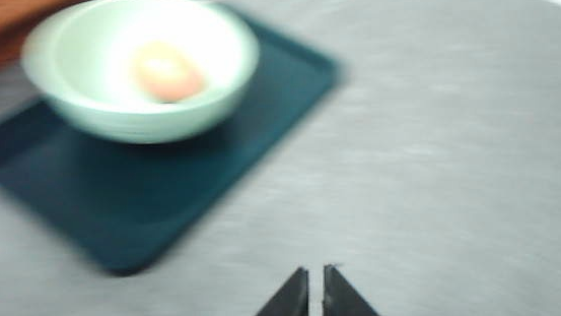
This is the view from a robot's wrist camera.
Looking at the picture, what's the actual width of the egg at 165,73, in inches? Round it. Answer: Best guess: 2 in.
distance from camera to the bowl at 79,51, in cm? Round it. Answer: I'd say 33 cm.
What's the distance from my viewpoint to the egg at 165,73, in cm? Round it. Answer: The egg at 165,73 sits about 33 cm away.
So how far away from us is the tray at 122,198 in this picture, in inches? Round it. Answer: Roughly 12 in from the viewpoint.
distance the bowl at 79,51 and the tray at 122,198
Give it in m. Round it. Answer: Best guess: 0.12 m.
